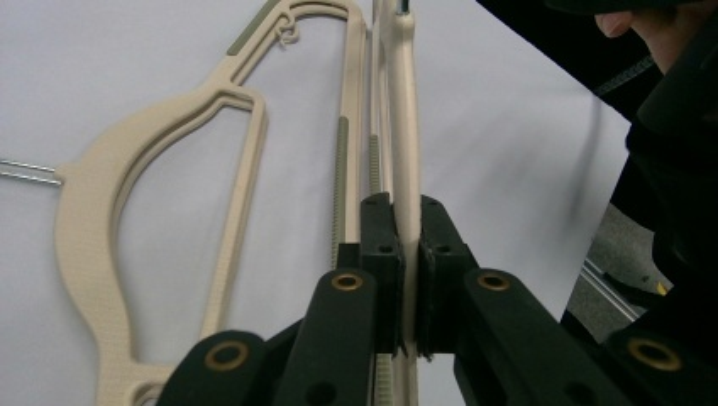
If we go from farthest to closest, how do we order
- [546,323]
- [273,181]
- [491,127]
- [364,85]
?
[491,127]
[364,85]
[273,181]
[546,323]

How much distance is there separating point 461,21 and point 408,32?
33.0 centimetres

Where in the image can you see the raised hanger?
(405, 127)

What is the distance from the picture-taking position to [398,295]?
0.083 m

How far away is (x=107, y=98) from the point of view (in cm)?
18.4

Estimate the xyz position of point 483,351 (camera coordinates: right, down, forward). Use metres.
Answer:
(0.022, 0.026, 0.063)

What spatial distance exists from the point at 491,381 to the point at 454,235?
1.28 inches

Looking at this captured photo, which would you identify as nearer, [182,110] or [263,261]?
[263,261]

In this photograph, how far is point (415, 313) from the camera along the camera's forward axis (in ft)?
0.293

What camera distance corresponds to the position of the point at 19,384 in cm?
12.0

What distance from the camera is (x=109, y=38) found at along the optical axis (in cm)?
20.4

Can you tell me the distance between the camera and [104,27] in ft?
0.676

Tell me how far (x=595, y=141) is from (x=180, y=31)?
35.2 centimetres

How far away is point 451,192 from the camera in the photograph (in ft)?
0.777

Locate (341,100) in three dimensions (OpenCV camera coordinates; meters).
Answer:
(-0.012, -0.068, 0.245)

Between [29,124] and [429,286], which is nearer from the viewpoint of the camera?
[429,286]

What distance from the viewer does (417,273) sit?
3.48 inches

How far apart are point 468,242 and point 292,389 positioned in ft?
0.613
